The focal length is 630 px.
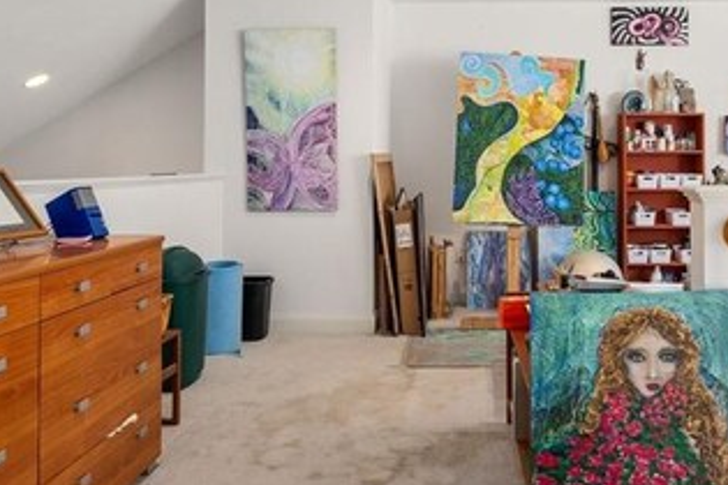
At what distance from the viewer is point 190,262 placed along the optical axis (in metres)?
3.54

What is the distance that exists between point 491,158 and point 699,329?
2.75 meters

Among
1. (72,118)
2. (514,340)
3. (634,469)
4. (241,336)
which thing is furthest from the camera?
(72,118)

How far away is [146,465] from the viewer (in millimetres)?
2643

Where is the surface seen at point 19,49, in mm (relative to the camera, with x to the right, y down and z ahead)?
(-2079, -1222, 4184)

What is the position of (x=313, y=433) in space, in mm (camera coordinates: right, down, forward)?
(-186, 807, 2960)

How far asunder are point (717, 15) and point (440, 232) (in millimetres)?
2866

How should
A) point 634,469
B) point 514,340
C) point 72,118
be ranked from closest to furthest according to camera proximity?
1. point 634,469
2. point 514,340
3. point 72,118

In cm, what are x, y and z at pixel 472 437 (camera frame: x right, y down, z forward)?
(49, 82, 281)

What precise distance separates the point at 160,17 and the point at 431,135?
7.07 ft

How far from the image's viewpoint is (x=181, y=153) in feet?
18.2

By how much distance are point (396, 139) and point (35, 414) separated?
3.52 metres

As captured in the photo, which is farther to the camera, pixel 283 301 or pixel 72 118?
pixel 72 118

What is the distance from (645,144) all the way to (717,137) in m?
0.70

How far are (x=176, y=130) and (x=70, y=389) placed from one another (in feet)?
12.2

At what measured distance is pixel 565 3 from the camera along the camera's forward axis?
4699 mm

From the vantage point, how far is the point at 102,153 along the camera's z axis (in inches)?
222

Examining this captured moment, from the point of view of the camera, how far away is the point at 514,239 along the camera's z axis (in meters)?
4.47

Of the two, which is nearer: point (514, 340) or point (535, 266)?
point (514, 340)

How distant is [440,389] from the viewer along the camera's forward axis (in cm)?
339

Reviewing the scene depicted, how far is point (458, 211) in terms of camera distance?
4446 mm

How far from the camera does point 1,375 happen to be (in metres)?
1.82

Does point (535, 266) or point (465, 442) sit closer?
point (465, 442)
